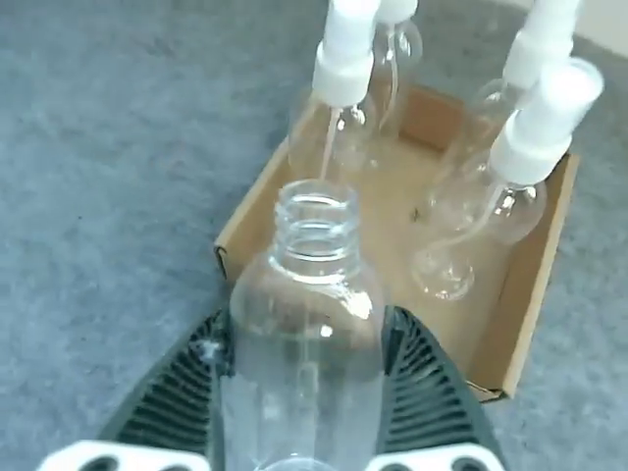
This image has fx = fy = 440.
What's the distance from my viewpoint to the spot at pixel <485, 168>? Report lengths in millimeters. Return JSON.
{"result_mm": 179}

Please report the distance between the lens and the spot at pixel <80, 191>. Report lengths in millimeters. Return JSON.
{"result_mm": 271}

Given 100 mm, is the spot at pixel <410, 208> nearer the camera than that? Return JSON.
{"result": false}

Which of these is closer to the viewer: the spot at pixel <538, 88> or the spot at pixel <613, 163>? Return JSON.
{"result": "spot at pixel <538, 88>"}

How much distance separates the camera from the spot at pixel <606, 366>? Report lengths in millimeters. Return JSON.
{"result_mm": 245}

I'd like to know the distance between the spot at pixel <410, 208> and the spot at pixel <538, 88>. Report lengths in millimeters. Return JSON.
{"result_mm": 150}

Range to the spot at pixel <197, 190>? Report lengths in millimeters. Return JSON.
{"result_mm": 277}

